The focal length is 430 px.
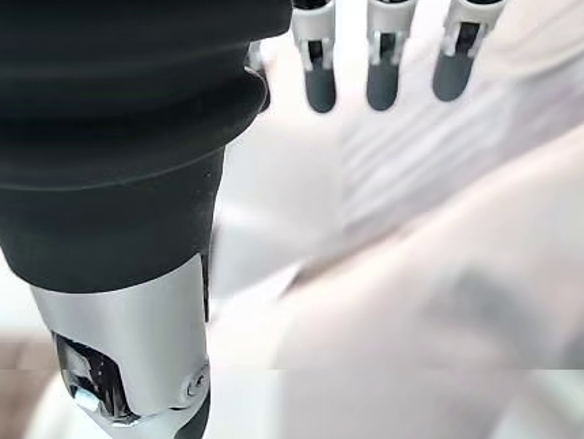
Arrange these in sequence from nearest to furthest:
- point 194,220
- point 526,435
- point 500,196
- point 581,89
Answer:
point 194,220
point 526,435
point 500,196
point 581,89

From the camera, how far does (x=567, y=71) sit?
72.7 centimetres

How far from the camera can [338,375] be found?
382 millimetres

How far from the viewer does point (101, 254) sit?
59 millimetres

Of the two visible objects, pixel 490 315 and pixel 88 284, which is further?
pixel 490 315

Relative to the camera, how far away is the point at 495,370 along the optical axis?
0.31 metres

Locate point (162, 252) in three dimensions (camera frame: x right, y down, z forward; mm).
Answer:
(-19, 5, 63)

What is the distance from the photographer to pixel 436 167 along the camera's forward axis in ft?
3.11

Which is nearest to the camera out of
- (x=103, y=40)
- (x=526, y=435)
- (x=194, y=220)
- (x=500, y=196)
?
(x=103, y=40)

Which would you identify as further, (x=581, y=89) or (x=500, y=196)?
(x=581, y=89)

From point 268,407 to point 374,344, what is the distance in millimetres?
149

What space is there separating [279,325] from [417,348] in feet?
0.63

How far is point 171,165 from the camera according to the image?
0.183 ft

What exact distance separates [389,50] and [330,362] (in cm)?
31.1

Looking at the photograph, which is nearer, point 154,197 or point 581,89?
point 154,197

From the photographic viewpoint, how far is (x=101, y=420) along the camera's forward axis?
7.4 cm

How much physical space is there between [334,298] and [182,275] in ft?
1.28

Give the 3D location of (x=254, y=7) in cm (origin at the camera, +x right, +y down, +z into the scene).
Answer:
(-0.5, -3.0, 6.0)

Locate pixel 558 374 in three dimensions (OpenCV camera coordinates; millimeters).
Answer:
(196, 114, 302)

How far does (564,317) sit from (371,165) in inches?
34.91

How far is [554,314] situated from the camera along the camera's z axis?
1.027 ft

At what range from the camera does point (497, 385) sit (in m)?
0.31

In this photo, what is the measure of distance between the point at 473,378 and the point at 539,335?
60 mm
